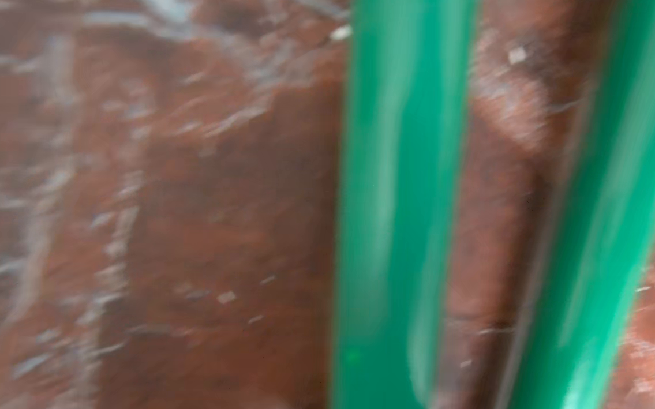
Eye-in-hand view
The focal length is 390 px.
Question: For this image, determine the depth of the point at (x=490, y=153). Answer in m. Number only.
Answer: 0.098

Question: how far away is the point at (x=490, y=153) from the point at (x=11, y=240)
Answer in m. Number only.
Answer: 0.101

Question: How much is the distance from the point at (x=268, y=330) to the point at (x=25, y=28), in m? Number only.
Answer: 0.065

Question: Camera-to-point at (x=129, y=254) range, in m? Number only.
Answer: 0.082

Question: I'd like the distance from the camera to the point at (x=25, y=28). Answer in m. Number only.
Answer: 0.075

